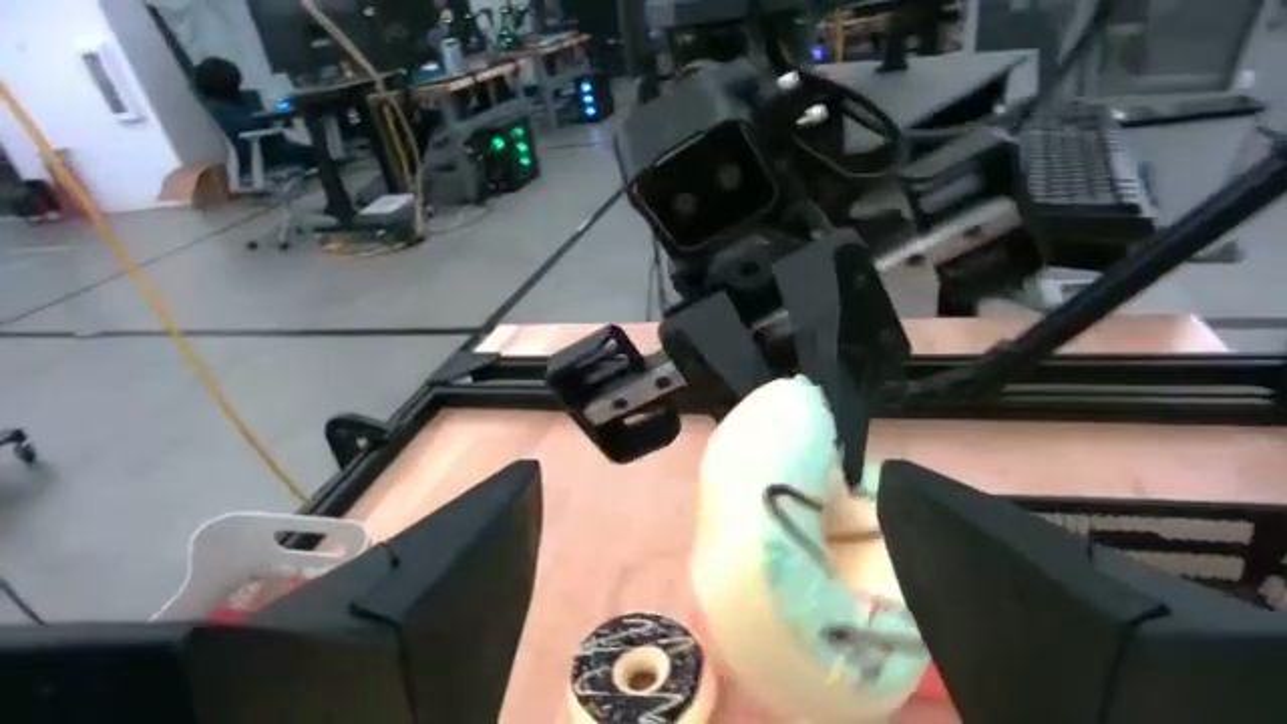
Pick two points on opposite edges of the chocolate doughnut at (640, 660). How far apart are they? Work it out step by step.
True size ≈ 7.2 cm
Edge pixels: (572, 668), (704, 668)
Size in pixels = 704 - 572 = 132 px
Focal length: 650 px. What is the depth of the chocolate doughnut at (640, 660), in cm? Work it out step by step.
Depth = focal length × true size / size in pixels = 650 × 7.2 / 132 = 35.5 cm
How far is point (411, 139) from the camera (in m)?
4.33
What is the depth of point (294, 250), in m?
4.30
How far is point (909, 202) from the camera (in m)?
0.22
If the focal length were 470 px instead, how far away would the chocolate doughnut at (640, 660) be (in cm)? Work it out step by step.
Depth = focal length × true size / size in pixels = 470 × 7.2 / 132 = 25.6 cm
